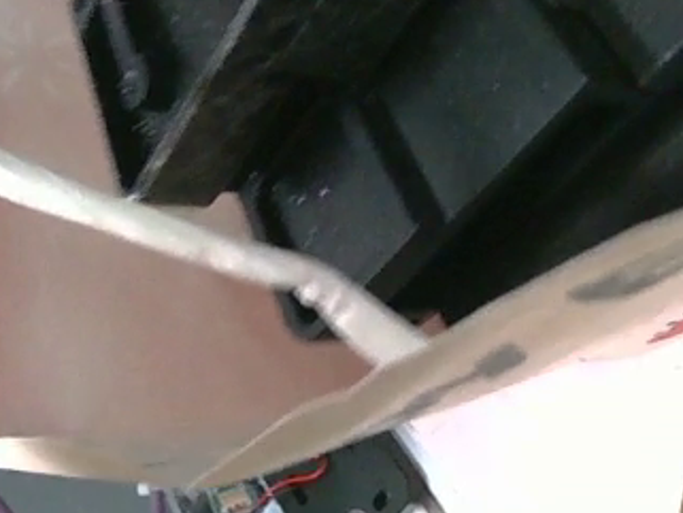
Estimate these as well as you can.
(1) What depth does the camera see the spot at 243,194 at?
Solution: roughly 96 millimetres
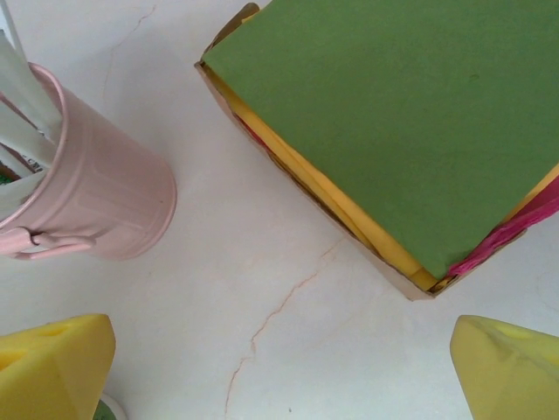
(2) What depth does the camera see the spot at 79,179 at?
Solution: roughly 172 millimetres
